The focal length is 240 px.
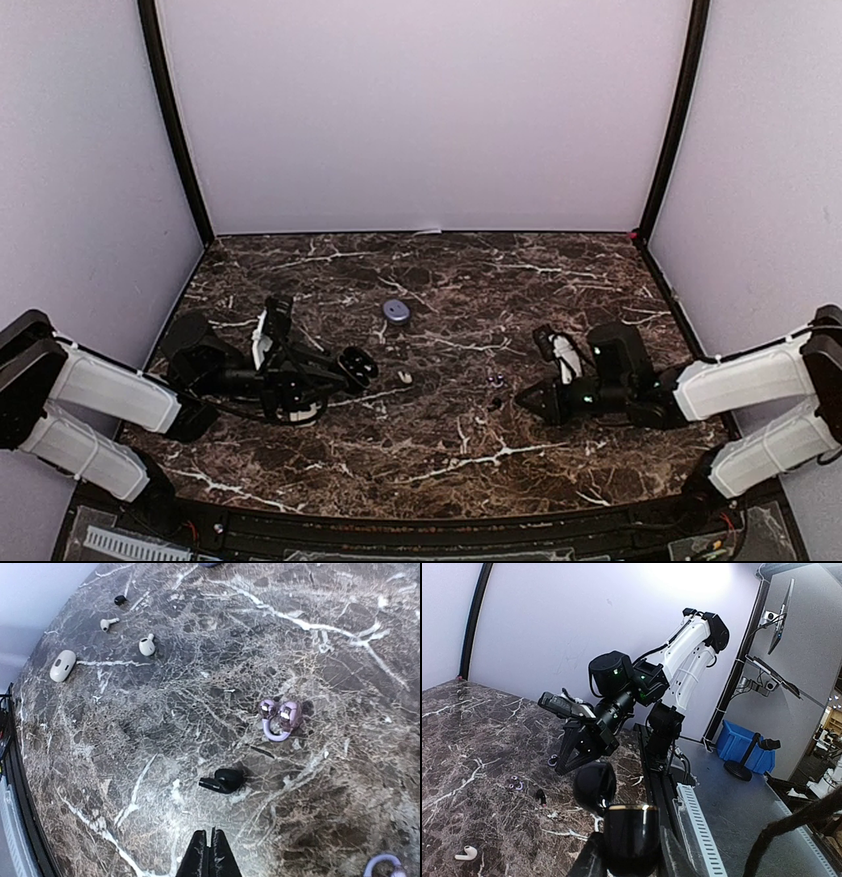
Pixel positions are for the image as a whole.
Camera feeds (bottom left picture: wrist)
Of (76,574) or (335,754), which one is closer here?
(335,754)

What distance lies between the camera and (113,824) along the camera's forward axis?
17.9 cm

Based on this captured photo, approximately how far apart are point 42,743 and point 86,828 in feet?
0.570

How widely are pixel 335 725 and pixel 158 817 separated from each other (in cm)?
13.5

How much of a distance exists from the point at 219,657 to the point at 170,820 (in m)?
0.132

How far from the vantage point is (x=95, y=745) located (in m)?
0.224

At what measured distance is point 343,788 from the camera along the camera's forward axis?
116 mm

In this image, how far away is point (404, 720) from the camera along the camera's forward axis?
0.361 ft

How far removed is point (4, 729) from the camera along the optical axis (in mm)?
397

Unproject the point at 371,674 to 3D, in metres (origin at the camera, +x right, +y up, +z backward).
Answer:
(0.105, 0.029, -0.129)

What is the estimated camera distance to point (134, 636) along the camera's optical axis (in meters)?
0.264

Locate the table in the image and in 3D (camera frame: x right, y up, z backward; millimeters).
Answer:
(353, 655), at (98, 43, -139)

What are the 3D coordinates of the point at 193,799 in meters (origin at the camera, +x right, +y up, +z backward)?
(-0.011, -0.054, -0.156)

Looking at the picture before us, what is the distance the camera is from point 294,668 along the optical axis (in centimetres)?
15.6

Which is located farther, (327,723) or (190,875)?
(327,723)

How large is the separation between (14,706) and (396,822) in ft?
2.205

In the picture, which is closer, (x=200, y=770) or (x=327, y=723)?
(x=327, y=723)

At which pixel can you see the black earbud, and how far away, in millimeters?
(225, 780), 137 millimeters

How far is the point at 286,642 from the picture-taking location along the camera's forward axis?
0.546 ft
